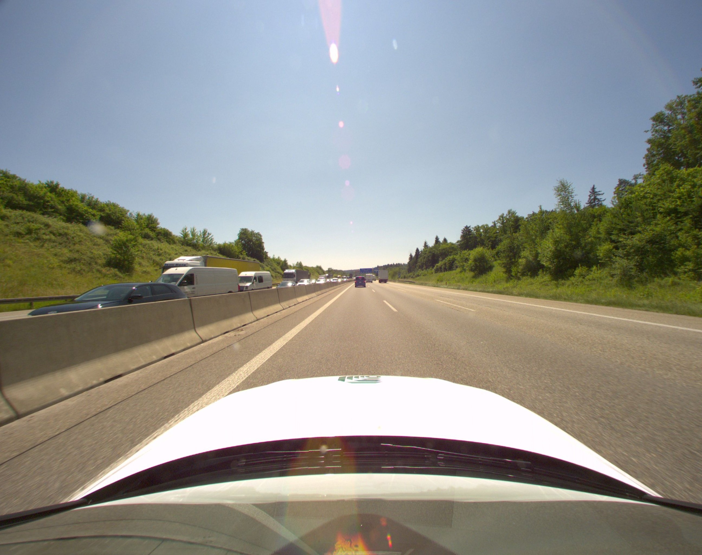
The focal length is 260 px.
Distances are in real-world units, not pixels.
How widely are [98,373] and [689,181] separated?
27244 mm

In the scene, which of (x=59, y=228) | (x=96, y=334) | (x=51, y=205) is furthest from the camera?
(x=51, y=205)

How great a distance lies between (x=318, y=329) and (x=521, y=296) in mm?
17010

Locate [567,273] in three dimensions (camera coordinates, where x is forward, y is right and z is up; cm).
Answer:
(2192, 1762, 17)

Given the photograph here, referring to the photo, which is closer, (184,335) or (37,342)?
(37,342)

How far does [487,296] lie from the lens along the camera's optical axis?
64.2 feet

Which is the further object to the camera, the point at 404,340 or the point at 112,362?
the point at 404,340

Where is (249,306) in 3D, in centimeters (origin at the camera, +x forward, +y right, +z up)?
(994, -402, -114)

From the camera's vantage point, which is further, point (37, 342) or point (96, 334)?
point (96, 334)

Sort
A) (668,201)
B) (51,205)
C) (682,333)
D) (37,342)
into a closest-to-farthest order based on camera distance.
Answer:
1. (37,342)
2. (682,333)
3. (668,201)
4. (51,205)

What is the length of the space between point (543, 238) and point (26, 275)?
4586cm

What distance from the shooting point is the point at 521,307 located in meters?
12.6

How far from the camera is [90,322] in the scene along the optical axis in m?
4.11

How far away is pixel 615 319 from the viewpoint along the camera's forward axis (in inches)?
349

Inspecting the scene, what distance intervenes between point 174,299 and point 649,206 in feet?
86.6

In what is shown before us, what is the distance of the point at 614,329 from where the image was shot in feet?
23.6

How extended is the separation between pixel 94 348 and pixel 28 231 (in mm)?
37025

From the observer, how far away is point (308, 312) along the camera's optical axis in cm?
1219

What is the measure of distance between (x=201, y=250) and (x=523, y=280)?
193ft

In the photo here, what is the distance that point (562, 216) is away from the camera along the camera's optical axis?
22.4 metres

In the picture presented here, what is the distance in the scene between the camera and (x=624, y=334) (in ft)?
21.6

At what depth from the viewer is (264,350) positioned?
5.64 meters

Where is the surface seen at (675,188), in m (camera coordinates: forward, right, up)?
(16.30, 19.86, 5.37)
